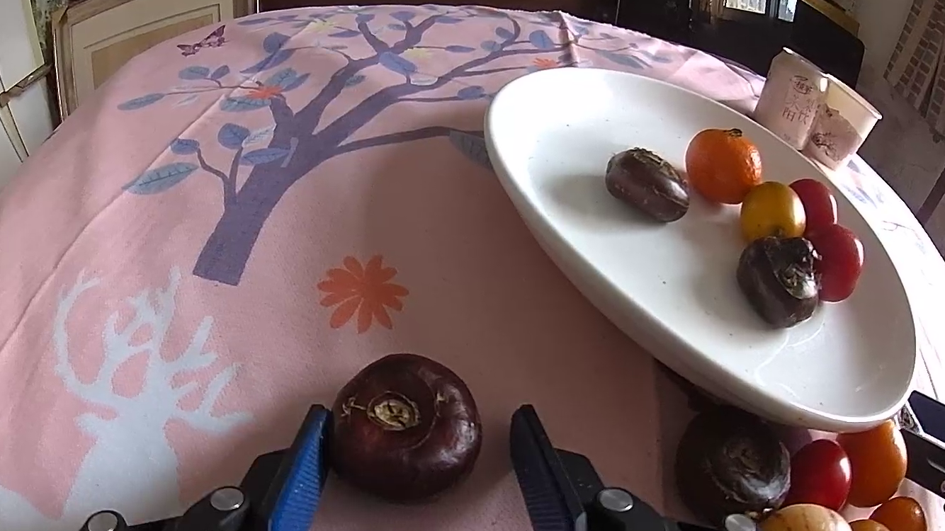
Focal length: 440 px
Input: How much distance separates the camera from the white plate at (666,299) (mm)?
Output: About 148 millimetres.
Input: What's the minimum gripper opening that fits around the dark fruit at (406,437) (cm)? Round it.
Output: About 4 centimetres.
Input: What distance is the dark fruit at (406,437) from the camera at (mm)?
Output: About 104 millimetres.
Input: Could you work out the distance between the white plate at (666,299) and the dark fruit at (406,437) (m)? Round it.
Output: About 0.11 metres.
